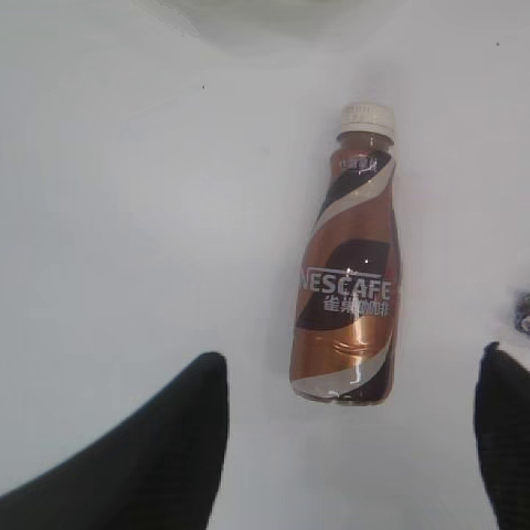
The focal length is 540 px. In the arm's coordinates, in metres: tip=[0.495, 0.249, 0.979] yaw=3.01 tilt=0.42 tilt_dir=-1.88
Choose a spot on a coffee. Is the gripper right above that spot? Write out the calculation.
Coffee: at (350, 276)
Where the gripper would land: (321, 321)
Gap right in the picture ~ 0.014 m
Gap up in the picture ~ 0.023 m
Picture right, in the arm's axes = (cos(yaw), sin(yaw)) = (cos(3.01), sin(3.01)) = (-0.991, 0.131)
Picture up, in the arm's axes = (-sin(yaw), cos(yaw)) = (-0.131, -0.991)
Move = gap right * picture right + gap up * picture up = 0.014 * (-0.991, 0.131) + 0.023 * (-0.131, -0.991) = (-0.017, -0.021) m
Goal = tip + move = (0.495, 0.249) + (-0.017, -0.021) = (0.478, 0.228) m
Length of the move = sqrt((-0.017)**2 + (-0.021)**2) = 0.027 m
Lined up (within 0.02 m)? 0.027 >= 0.02, so no
